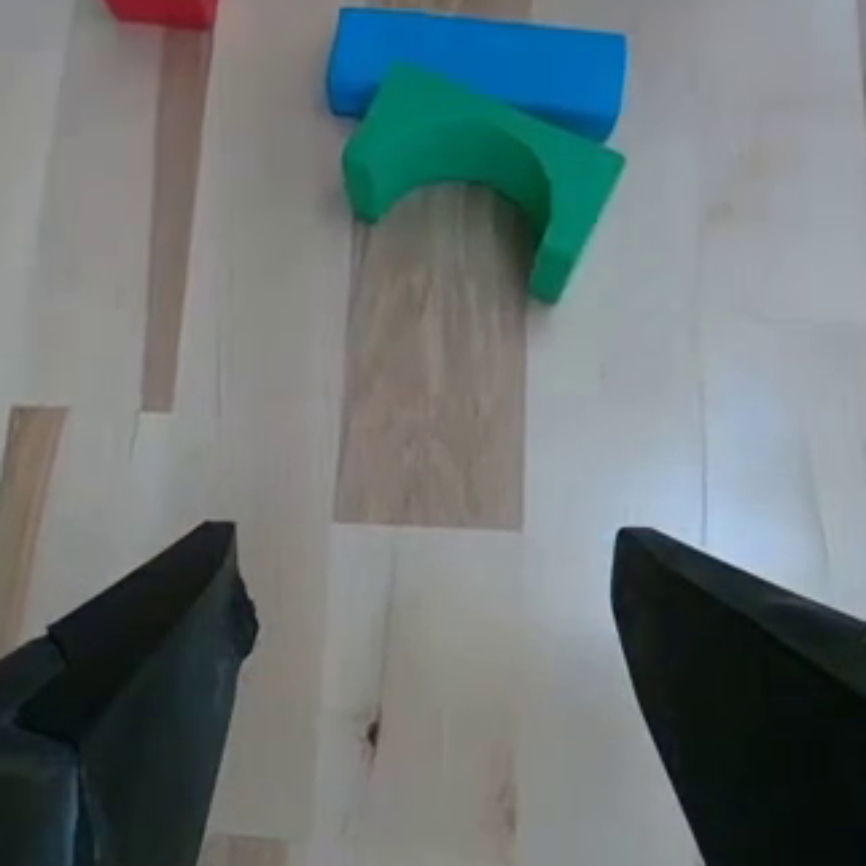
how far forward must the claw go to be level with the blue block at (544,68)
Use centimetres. Around 14.2 centimetres to go.
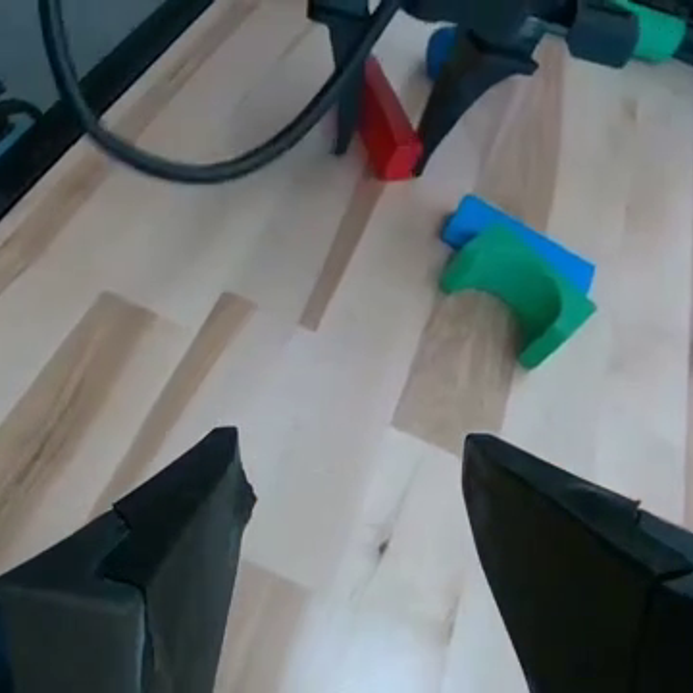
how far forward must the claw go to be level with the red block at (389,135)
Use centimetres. Around 24.3 centimetres to go.
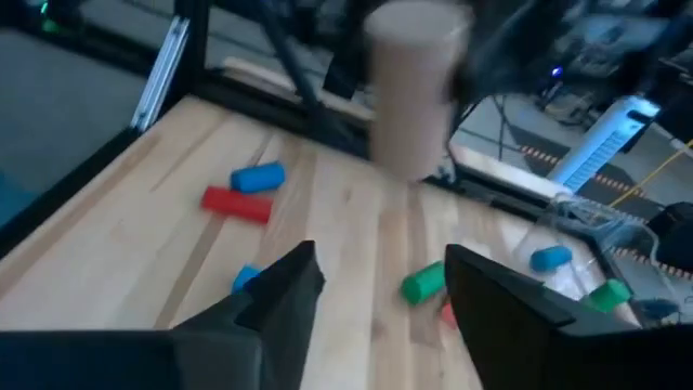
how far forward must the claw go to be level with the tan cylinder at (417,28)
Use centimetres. Around 2.2 centimetres to go.
